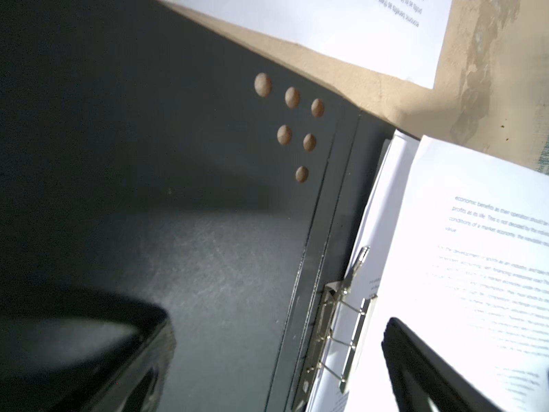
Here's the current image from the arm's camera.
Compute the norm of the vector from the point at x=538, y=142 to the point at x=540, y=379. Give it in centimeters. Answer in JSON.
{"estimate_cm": 33.6}
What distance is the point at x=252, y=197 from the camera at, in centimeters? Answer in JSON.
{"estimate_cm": 9.8}
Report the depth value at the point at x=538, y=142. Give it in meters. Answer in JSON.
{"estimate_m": 0.346}
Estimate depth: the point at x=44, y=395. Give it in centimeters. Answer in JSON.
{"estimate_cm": 7.6}
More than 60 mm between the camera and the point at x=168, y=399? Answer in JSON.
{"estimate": true}
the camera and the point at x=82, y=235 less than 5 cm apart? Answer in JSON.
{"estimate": false}
